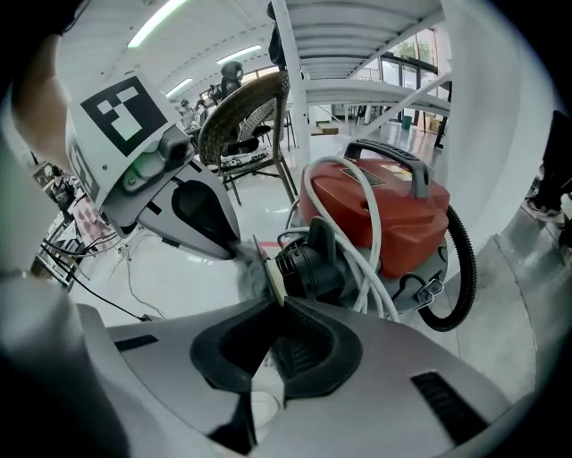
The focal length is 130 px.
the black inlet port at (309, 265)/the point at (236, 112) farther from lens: point at (236, 112)
